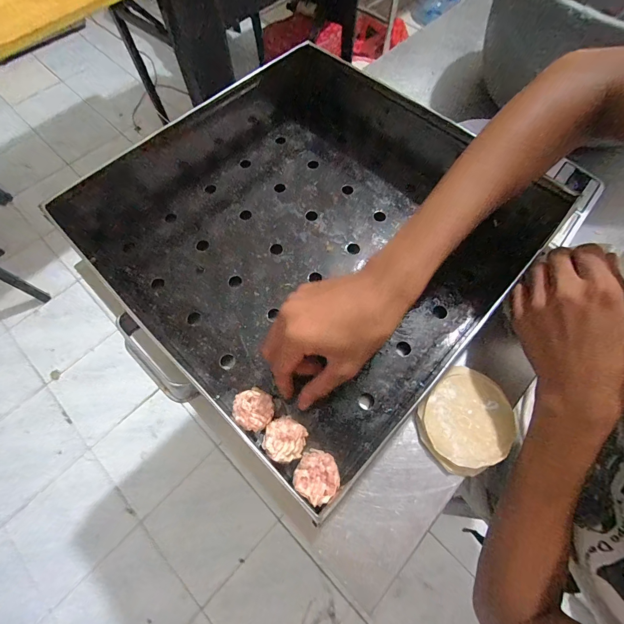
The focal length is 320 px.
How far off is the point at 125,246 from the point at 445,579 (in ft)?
3.78

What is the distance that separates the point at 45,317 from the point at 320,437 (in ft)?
4.51

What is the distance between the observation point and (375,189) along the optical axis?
42.7cm

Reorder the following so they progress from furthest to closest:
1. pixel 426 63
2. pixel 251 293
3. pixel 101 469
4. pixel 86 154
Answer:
1. pixel 86 154
2. pixel 101 469
3. pixel 426 63
4. pixel 251 293

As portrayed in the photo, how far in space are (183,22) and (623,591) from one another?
1.50m

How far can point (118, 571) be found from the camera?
2.980 feet

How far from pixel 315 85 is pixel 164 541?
3.964ft

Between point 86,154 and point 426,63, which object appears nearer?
point 426,63

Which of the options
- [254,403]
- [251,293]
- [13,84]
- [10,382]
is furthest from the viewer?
[13,84]

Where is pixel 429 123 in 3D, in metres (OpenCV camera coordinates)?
(0.143, -0.229, 0.384)

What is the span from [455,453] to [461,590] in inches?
35.44

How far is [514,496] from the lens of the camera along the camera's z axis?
0.971 ft

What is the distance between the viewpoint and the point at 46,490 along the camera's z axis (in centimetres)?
99.6

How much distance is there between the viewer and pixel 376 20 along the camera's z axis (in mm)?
1628

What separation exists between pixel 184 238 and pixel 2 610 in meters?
1.26

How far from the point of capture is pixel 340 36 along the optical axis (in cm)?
155.0

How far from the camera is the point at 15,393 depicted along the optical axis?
1.13 m

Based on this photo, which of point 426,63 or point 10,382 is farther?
point 10,382

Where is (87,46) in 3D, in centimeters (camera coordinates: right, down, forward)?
(-126.4, -149.3, 178.2)

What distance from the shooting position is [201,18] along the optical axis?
1007 mm

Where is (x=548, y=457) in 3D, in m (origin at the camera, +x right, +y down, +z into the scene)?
(0.205, 0.126, 0.275)

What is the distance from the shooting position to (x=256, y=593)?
90.4cm

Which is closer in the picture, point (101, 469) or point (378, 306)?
point (378, 306)
